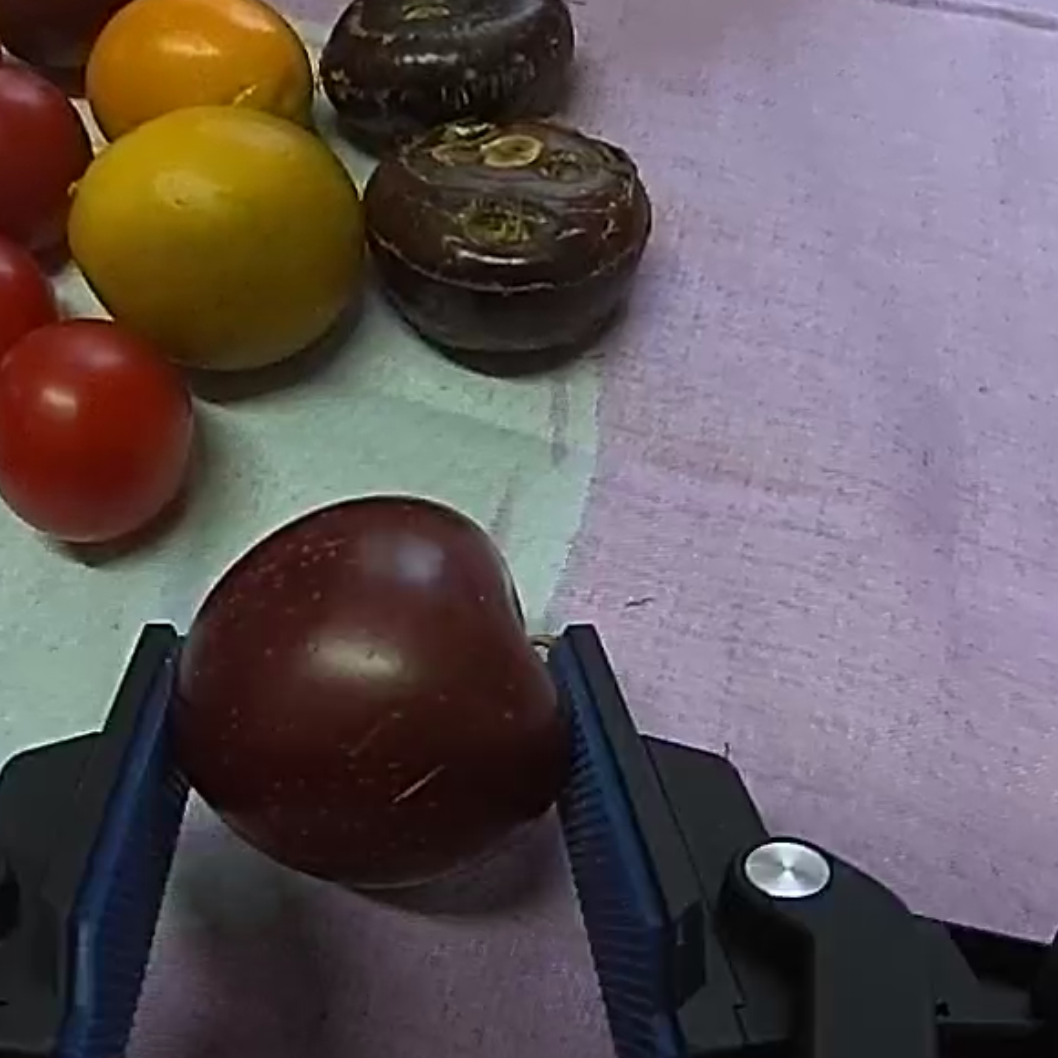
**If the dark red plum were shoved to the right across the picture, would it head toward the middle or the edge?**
the middle

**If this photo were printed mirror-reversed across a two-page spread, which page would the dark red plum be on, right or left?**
right

